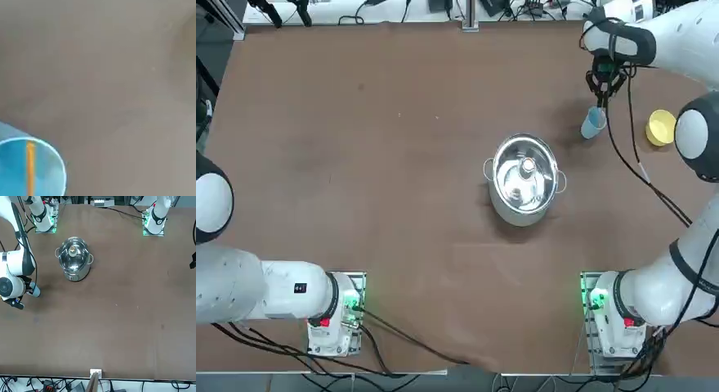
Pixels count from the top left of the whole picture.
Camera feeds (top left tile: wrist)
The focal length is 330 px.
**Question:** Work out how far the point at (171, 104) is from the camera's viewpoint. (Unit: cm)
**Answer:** The point at (171, 104) sits about 37.0 centimetres away.

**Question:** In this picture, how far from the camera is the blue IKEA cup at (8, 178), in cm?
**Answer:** I'd estimate 26.9 centimetres.

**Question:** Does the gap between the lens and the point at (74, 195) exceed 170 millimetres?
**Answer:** Yes

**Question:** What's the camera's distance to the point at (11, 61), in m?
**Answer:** Looks like 0.270 metres.

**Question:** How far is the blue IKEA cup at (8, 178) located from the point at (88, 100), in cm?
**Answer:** That's roughly 10.6 centimetres.

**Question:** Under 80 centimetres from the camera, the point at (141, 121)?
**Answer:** Yes

